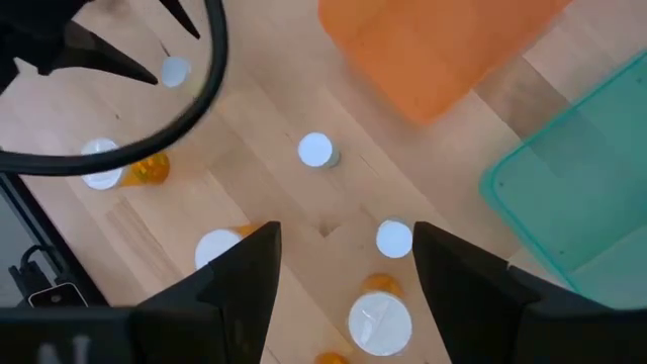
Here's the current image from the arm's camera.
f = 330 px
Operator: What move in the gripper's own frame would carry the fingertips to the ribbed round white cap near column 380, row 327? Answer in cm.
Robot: 3.1 cm right, then 12.6 cm down, then 8.9 cm forward
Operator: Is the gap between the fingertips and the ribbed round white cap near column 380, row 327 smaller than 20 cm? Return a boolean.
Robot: True
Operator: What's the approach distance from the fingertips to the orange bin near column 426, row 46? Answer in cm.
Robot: 22.6 cm
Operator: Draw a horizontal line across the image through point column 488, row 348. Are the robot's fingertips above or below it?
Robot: Above
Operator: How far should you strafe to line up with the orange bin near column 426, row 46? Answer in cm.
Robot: 8.2 cm right
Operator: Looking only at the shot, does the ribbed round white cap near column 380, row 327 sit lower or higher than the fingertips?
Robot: Lower
